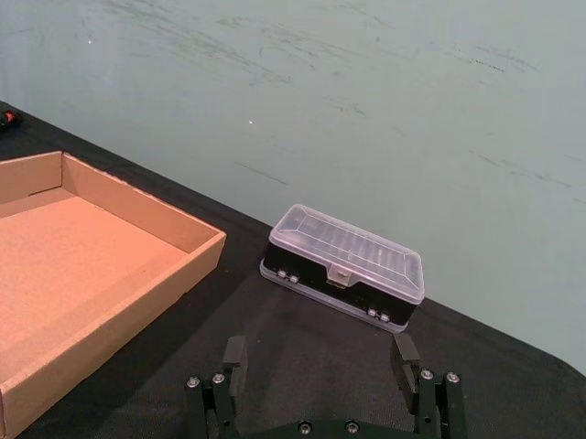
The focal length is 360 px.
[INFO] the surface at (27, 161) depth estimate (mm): 335
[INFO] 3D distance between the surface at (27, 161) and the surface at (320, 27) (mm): 474
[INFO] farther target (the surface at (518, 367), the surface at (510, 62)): surface at (510, 62)
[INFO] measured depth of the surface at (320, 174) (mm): 682
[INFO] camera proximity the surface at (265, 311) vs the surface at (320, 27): surface at (265, 311)
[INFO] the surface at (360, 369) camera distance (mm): 298
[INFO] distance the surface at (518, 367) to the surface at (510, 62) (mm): 422
